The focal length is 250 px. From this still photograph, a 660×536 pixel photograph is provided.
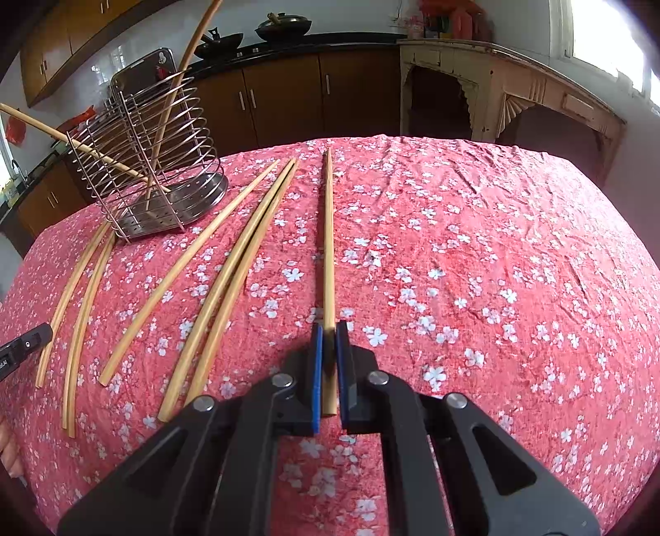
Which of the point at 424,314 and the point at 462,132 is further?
the point at 462,132

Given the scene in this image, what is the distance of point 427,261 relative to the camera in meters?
0.160

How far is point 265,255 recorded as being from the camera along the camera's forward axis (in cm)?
17.5

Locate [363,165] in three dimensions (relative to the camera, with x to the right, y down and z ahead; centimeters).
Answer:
(3.6, -10.7, 24.7)

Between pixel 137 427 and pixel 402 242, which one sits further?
pixel 402 242

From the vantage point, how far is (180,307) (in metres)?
0.149

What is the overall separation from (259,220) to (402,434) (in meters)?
0.179

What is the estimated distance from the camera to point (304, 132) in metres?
1.216

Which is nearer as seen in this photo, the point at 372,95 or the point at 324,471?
the point at 324,471

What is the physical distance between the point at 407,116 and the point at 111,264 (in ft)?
4.344

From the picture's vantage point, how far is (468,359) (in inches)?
4.45

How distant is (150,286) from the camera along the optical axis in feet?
0.535

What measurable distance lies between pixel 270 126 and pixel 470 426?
141.3 centimetres

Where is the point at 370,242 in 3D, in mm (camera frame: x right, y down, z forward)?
(29, -18, 174)

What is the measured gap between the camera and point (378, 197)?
0.208 metres

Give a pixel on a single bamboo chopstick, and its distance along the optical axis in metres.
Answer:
(328, 247), 0.169 metres

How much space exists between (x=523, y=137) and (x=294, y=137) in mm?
1100

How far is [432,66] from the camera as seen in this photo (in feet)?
2.014
